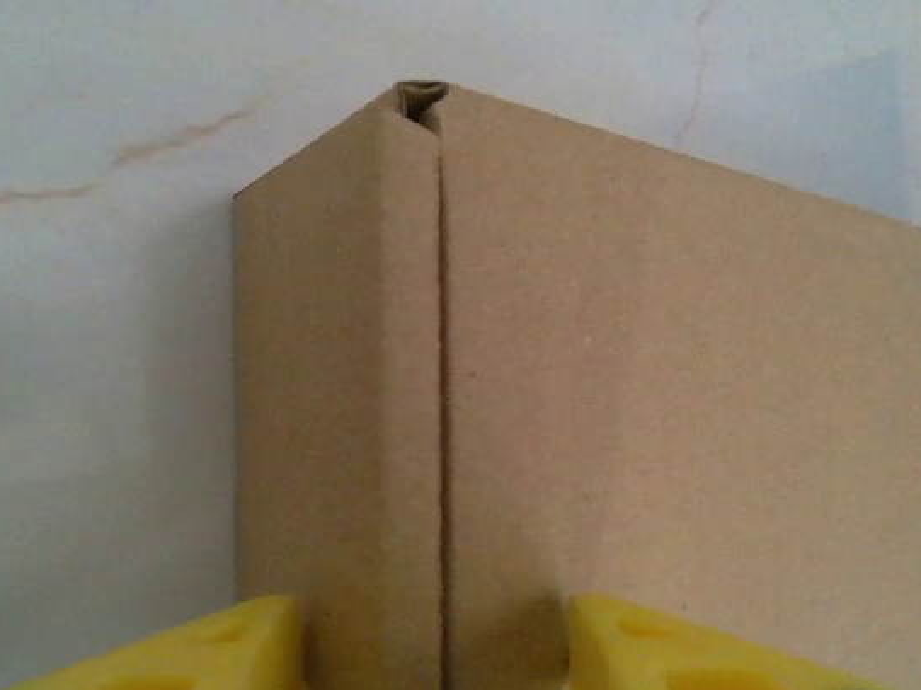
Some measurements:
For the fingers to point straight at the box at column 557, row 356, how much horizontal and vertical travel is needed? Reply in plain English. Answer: Needs 1.7 cm to the right and 3.5 cm up to point at the box.
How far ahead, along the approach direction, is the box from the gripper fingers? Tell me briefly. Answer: That'd be 1.5 cm.
